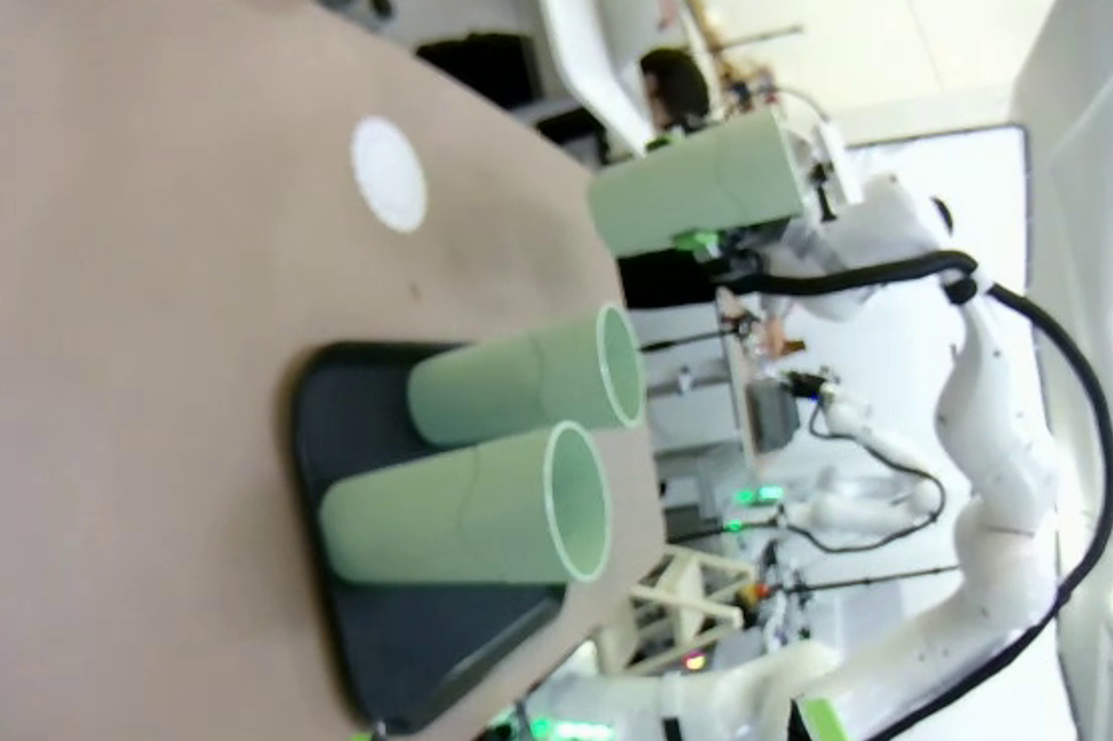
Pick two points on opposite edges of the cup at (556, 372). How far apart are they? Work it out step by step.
True size: about 17.2 cm
Edge pixels: (408, 387), (642, 364)
Size in pixels = sqrt((642 - 408)^2 + (387 - 364)^2) = 235 px
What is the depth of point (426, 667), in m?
0.510
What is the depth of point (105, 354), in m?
0.309
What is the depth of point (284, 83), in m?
0.443
